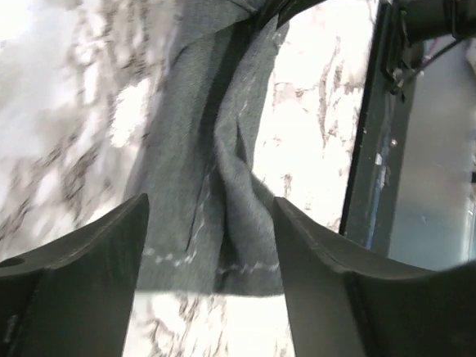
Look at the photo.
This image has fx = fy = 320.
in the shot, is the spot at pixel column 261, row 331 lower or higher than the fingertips Lower
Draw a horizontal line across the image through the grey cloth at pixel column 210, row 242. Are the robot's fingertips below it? No
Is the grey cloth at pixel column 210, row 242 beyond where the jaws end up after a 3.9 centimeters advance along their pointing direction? No
